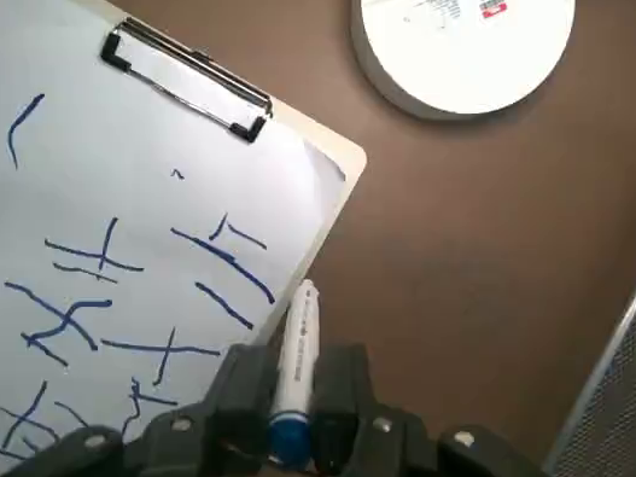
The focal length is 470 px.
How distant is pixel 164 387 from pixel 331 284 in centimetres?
11.9

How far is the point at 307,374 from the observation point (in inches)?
5.31

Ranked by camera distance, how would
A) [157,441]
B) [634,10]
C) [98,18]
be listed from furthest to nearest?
[634,10] > [98,18] > [157,441]

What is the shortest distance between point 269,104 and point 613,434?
0.872 ft

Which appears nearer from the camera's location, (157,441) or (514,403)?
(157,441)

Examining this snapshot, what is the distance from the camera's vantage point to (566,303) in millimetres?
302

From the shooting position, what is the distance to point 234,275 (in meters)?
0.282

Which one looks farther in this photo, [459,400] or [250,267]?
[459,400]

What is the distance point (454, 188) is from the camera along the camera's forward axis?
0.937ft

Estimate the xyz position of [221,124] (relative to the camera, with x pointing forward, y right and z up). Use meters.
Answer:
(0.266, -0.055, 0.065)

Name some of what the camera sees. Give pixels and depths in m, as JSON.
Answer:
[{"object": "pen", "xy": [295, 353], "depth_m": 0.146}]

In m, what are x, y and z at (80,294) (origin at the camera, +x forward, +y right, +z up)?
(0.276, -0.139, -0.032)

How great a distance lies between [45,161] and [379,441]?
0.820ft

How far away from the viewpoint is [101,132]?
26.2 cm

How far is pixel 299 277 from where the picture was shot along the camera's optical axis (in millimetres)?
285

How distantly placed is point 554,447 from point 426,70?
223 millimetres

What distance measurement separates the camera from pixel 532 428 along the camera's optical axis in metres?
0.314

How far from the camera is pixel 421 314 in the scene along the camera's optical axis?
296 millimetres
